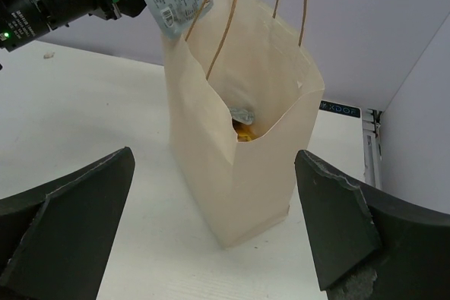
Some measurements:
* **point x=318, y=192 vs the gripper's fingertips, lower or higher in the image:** lower
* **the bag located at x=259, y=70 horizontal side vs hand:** right
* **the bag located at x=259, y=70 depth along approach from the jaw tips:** 12in
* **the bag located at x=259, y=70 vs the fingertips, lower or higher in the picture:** higher
